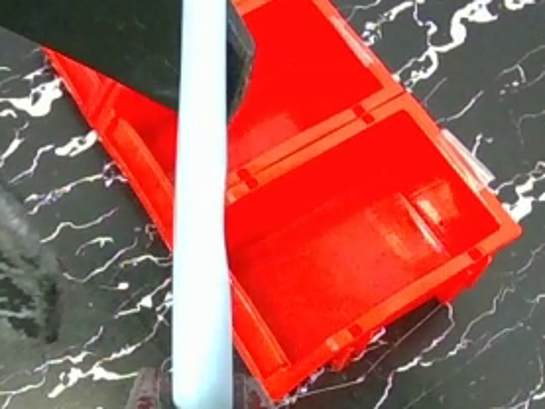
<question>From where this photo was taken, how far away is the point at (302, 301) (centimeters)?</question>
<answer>53.1 cm</answer>
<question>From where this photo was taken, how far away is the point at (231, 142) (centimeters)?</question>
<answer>59.0 cm</answer>
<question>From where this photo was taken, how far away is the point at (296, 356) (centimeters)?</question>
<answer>51.1 cm</answer>
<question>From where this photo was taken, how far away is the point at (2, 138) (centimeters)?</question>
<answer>58.8 cm</answer>
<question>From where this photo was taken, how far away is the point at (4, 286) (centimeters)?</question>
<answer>7.6 cm</answer>
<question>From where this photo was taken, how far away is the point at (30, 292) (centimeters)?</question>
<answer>7.7 cm</answer>
